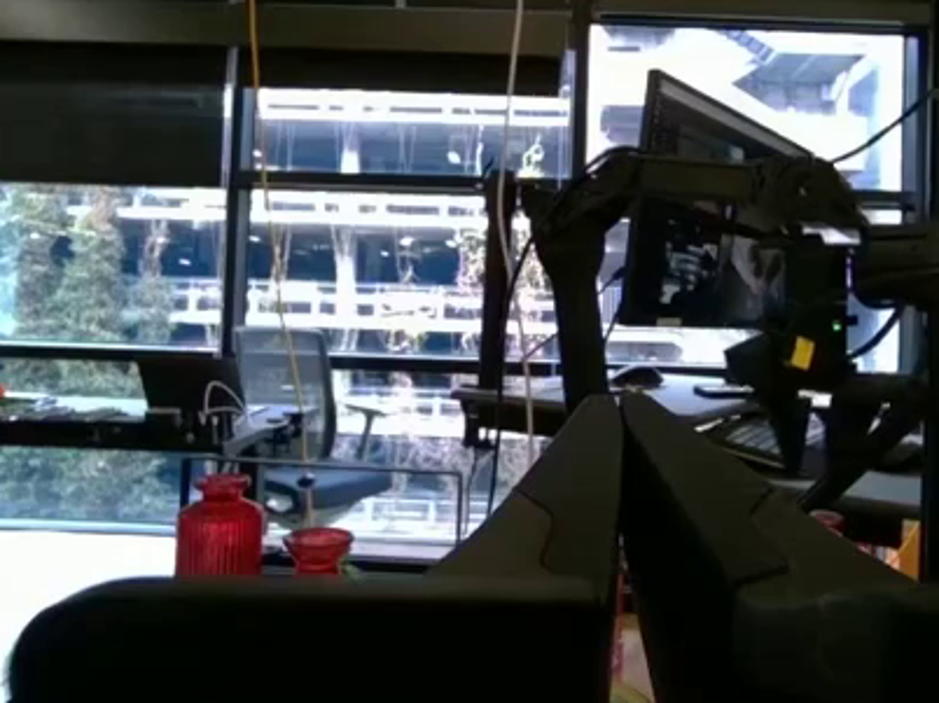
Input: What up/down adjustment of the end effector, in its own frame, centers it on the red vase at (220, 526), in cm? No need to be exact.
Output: 21 cm down
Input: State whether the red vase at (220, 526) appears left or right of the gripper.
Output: left
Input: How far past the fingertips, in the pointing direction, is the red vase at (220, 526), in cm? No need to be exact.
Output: 25 cm
